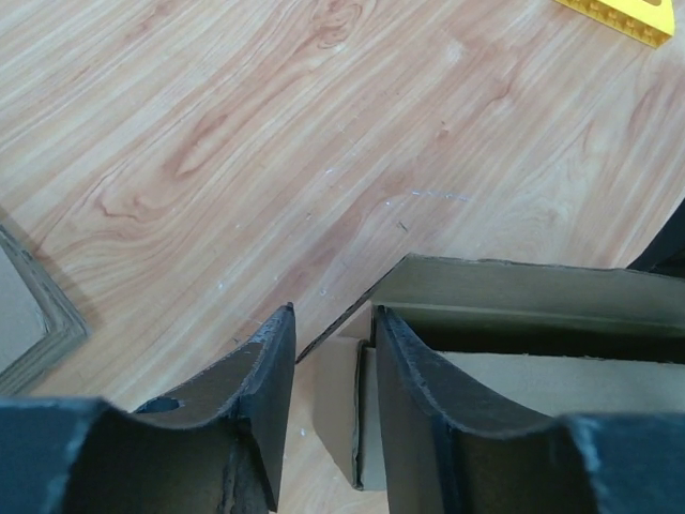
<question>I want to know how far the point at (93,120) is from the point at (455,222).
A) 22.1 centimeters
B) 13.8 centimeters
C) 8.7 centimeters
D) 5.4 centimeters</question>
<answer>A</answer>
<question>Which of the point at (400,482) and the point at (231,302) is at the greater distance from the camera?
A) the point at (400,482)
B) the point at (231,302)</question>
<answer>B</answer>
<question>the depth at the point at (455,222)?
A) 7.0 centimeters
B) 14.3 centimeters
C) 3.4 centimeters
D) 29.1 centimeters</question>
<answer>D</answer>
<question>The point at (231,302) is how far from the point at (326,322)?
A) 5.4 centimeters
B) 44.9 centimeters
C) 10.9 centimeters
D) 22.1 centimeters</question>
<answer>A</answer>
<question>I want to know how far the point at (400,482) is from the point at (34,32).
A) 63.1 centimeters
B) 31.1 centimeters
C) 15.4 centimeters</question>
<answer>B</answer>
